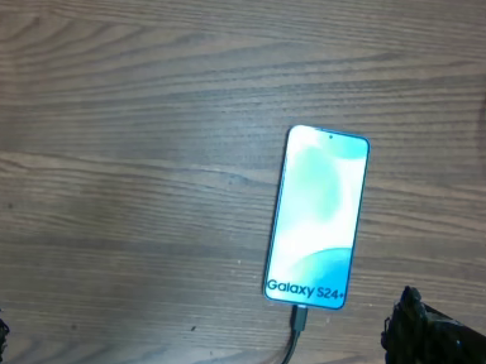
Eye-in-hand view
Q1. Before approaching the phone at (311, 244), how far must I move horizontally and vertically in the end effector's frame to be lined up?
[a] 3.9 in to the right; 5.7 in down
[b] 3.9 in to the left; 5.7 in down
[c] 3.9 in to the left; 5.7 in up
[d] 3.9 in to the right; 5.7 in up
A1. a

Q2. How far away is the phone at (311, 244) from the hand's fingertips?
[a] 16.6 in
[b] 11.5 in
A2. b

